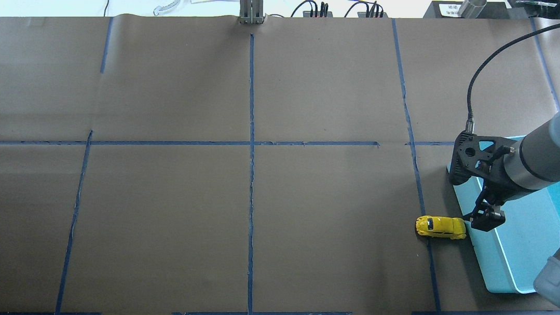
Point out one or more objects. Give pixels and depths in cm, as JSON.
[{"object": "aluminium frame post", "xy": [250, 11], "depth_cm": 99.0}]
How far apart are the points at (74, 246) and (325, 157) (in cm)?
61.3
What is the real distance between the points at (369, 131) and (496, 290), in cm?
44.6
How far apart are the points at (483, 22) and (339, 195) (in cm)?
69.0
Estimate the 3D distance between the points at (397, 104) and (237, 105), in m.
0.415
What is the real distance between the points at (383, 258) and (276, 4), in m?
0.884
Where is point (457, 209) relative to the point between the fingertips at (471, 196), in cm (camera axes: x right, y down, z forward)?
5.0, 3.3, 14.1
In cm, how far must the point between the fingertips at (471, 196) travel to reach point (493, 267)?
17.7
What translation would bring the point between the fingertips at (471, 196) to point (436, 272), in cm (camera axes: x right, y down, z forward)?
-2.2, 16.7, 9.3
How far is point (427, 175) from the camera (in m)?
0.872
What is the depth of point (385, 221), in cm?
82.7
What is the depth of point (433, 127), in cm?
91.7
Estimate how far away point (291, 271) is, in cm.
79.1
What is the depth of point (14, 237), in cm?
80.7
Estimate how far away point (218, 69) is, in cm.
97.5
